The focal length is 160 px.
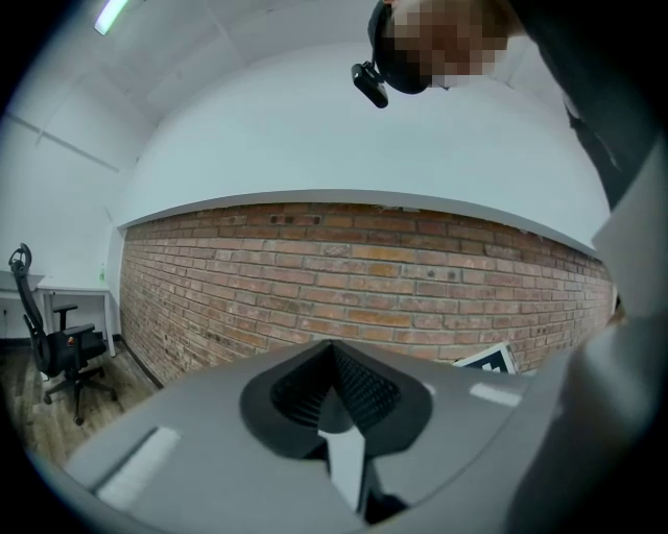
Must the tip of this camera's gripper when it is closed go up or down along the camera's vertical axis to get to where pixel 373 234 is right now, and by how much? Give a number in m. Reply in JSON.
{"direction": "up", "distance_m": 0.169}

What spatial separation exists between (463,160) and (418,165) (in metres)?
0.19

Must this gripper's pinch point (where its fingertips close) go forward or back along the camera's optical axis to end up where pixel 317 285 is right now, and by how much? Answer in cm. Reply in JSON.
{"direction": "forward", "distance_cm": 46.4}

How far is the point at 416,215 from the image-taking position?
21.28 inches

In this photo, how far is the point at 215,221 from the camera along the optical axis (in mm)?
691

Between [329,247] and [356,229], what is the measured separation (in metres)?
0.12

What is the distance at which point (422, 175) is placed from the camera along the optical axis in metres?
0.41

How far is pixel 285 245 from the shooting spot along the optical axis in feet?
2.01

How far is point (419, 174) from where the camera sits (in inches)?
16.37

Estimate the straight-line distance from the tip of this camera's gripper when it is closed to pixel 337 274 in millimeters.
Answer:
458

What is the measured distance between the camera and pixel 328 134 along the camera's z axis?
1.576 ft

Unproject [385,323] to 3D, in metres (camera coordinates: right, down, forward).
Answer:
(0.184, 0.204, 0.521)

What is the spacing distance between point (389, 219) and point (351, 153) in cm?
26.9

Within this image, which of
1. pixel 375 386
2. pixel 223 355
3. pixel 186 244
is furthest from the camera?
pixel 186 244

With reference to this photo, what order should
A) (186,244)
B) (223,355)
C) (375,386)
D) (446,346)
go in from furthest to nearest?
(186,244), (223,355), (446,346), (375,386)

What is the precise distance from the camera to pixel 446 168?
0.40m

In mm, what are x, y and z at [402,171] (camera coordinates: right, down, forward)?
(215, -293, 425)

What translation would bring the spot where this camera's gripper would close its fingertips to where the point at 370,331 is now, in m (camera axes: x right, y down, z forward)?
(0.122, 0.178, 0.416)

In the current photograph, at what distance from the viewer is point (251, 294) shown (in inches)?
24.14

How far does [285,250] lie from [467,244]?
0.71m

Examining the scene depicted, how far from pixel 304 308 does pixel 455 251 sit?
60.8 centimetres

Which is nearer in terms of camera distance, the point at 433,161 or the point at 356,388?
the point at 356,388

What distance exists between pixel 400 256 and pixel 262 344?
64.4 centimetres

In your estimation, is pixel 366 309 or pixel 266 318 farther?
pixel 266 318

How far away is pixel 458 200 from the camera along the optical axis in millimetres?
392

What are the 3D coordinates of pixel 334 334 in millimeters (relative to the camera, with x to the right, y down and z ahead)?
(5, 248, 544)

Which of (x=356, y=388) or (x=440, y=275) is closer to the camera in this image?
(x=356, y=388)
